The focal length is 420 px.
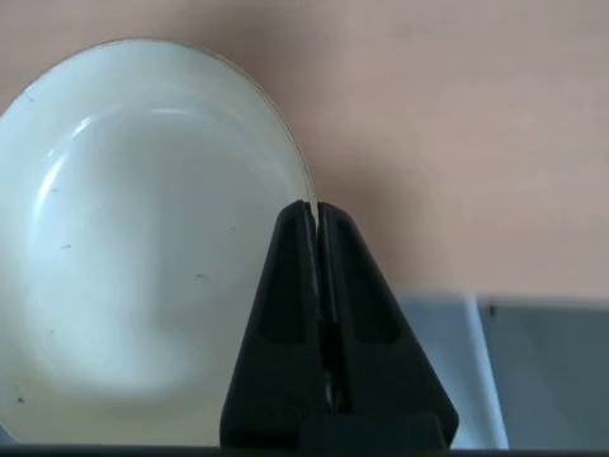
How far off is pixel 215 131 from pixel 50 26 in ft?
0.672

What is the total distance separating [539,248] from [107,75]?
187 mm

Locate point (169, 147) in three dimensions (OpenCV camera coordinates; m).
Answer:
(-0.055, -0.032, 0.163)

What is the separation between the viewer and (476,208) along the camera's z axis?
183 millimetres

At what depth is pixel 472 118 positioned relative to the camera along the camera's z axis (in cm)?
19.5

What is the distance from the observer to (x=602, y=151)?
0.180 m

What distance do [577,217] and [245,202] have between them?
0.136 meters

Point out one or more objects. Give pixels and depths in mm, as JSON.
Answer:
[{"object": "shallow bowl", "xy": [126, 229], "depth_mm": 167}]

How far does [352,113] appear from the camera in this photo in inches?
8.16

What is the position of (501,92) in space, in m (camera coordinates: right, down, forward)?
(0.091, -0.063, 0.196)

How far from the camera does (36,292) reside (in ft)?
0.552

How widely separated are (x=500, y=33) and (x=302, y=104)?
10.1cm

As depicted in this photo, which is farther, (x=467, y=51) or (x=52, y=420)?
(x=467, y=51)

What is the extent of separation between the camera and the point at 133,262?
16.6 cm

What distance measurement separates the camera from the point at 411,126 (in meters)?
0.199

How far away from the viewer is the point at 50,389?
0.507 feet
